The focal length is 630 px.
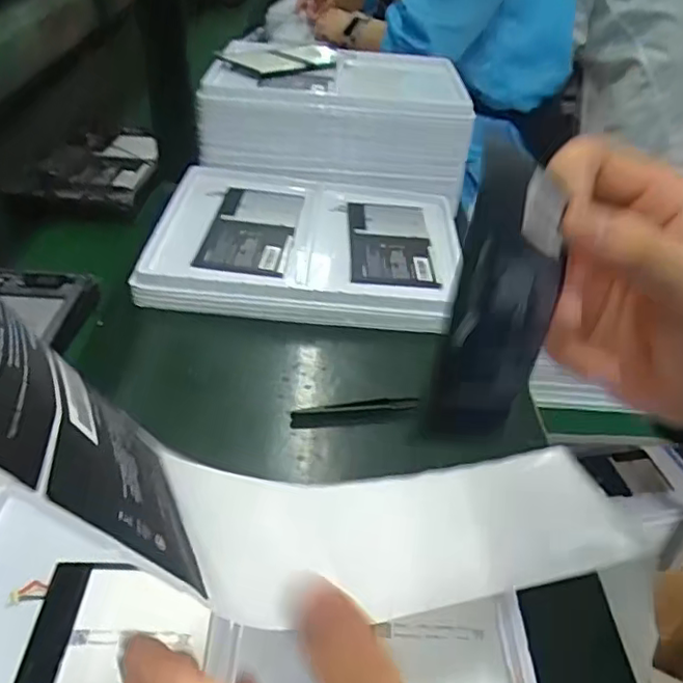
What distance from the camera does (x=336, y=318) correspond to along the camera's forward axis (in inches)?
23.64

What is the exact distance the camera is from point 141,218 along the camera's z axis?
743 millimetres

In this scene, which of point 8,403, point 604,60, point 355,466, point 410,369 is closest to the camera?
point 8,403

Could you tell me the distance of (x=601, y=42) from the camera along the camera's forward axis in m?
1.46

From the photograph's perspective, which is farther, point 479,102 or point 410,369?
point 479,102

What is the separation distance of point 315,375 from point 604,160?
348 millimetres

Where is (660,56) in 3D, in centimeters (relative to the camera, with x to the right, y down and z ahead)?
(68.7, -61.3, 134.9)

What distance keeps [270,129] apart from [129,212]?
0.19 m

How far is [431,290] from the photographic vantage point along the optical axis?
2.003ft

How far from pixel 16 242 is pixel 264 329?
1.152 feet

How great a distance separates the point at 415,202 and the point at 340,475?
405 mm

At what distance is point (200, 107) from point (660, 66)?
3.574ft

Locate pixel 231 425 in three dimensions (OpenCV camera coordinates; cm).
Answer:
(-8.6, 6.6, 49.3)

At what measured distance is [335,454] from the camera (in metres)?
0.48

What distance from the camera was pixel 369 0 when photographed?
132.4 centimetres

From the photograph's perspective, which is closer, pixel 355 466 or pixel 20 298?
pixel 355 466

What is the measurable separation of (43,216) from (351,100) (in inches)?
15.22

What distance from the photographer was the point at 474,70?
105.8 centimetres

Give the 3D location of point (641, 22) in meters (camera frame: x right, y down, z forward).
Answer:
(0.701, -0.745, 1.463)

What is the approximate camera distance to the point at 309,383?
53.6 centimetres

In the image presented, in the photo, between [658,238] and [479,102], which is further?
[479,102]

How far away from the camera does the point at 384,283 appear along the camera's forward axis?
612mm

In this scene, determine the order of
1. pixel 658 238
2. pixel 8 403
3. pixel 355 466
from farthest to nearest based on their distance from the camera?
pixel 355 466
pixel 658 238
pixel 8 403
